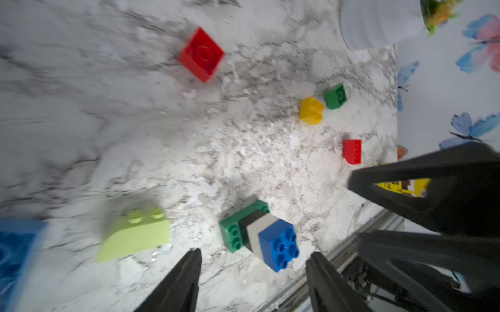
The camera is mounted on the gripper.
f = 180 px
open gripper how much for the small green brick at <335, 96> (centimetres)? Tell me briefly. My estimate is 4.1cm.
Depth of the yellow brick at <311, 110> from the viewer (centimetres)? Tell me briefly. Depth: 26.8cm.
